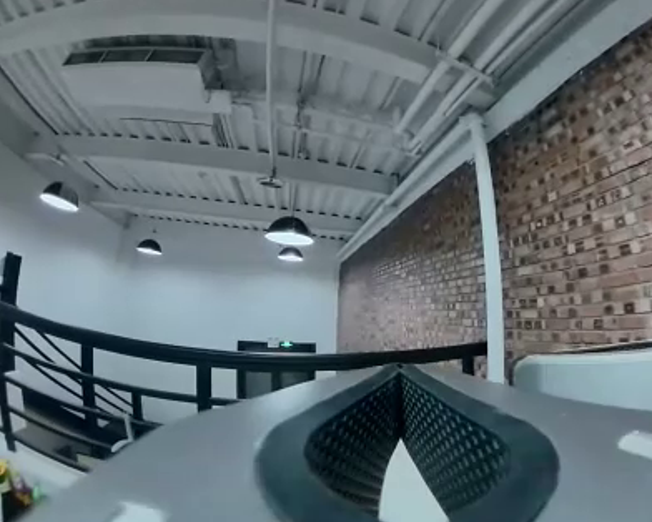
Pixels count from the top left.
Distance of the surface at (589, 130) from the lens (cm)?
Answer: 67.5 cm
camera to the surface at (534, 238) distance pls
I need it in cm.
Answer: 105.6 cm
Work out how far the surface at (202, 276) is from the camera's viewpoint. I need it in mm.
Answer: 6145 mm
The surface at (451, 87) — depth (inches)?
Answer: 53.9 in
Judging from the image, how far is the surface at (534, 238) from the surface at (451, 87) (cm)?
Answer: 120.9 cm
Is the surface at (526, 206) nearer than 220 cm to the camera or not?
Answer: Yep
